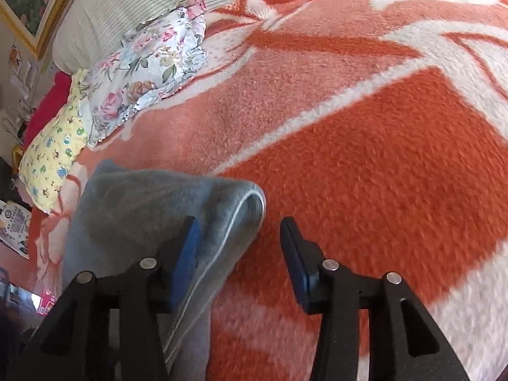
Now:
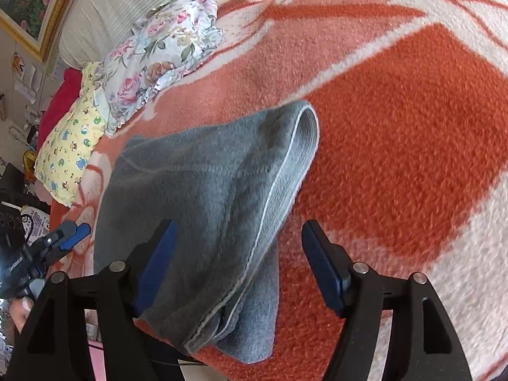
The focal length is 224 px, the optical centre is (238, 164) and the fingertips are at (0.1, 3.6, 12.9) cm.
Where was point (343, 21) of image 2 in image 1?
[326, 58]
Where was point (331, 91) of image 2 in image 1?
[294, 146]
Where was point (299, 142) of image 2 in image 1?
[240, 221]
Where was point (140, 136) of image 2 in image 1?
[110, 162]
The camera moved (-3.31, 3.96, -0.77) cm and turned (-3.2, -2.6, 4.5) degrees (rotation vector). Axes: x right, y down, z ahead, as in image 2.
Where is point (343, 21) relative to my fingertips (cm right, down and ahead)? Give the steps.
In image 1: (326, 58)
Lens distortion: too large to triangulate
Depth by eye ≈ 21.7 cm
Right of the camera ≈ 13.3 cm
Down from the camera ≈ -18.2 cm
Offset = (right, down, depth) − fingertips = (13.3, -18.2, 21.7) − (0.1, 3.6, 12.9) = (13.2, -21.8, 8.8) cm
If I closed now, would that point be between the fingertips? no
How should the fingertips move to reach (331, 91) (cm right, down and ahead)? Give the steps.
In image 1: (294, 146)
Lens distortion: too large to triangulate
Depth by eye ≈ 18.7 cm
Right of the camera ≈ 8.6 cm
Down from the camera ≈ -6.8 cm
Offset = (right, down, depth) − fingertips = (8.6, -6.8, 18.7) − (0.1, 3.6, 12.9) = (8.5, -10.4, 5.8) cm
If I closed now, would that point be between the fingertips? no
